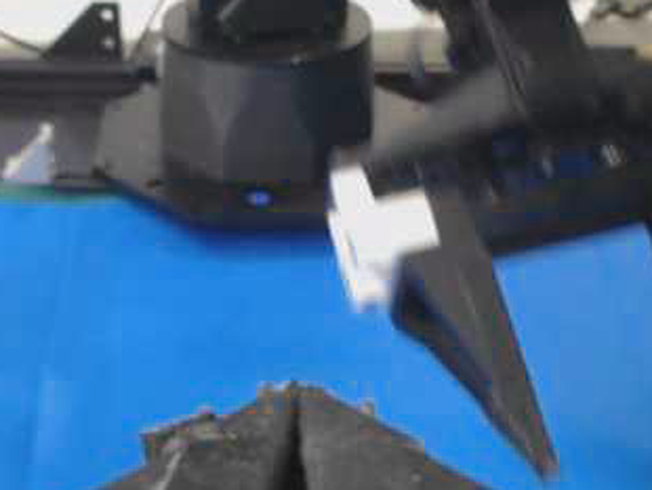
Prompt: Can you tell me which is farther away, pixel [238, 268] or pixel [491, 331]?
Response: Pixel [238, 268].

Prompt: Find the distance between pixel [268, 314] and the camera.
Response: About 69.4cm.

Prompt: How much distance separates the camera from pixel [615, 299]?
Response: About 71.3cm.

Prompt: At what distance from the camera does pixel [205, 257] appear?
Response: About 73.9cm.

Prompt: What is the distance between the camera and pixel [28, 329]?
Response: About 67.7cm.

